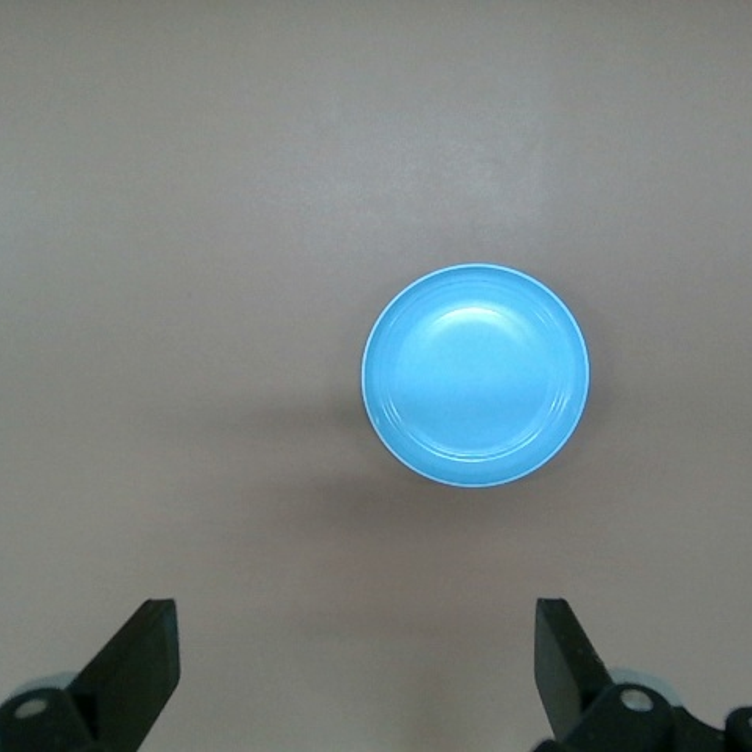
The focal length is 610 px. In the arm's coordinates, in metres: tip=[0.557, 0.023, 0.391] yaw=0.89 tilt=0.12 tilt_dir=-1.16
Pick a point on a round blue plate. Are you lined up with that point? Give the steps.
Round blue plate: pixel (477, 367)
Where the gripper would land: (409, 365)
Gap right in the image ≈ 0.060 m
Gap up in the image ≈ -0.003 m
Image right, in the arm's axes = (cos(yaw), sin(yaw)) = (cos(0.89), sin(0.89)) = (0.629, 0.777)
Image up, in the arm's axes = (-sin(yaw), cos(yaw)) = (-0.777, 0.629)
Move = gap right × image right + gap up × image up = 0.060 × (0.629, 0.777) + (-0.003) × (-0.777, 0.629) = (0.040, 0.045) m
New position = tip + move = (0.557, 0.023) + (0.040, 0.045) = (0.597, 0.068) m
Length of the move = √(0.040² + 0.045²) = 0.060 m
Lined up (within 0.02 m)? 0.060 ≥ 0.02, so no
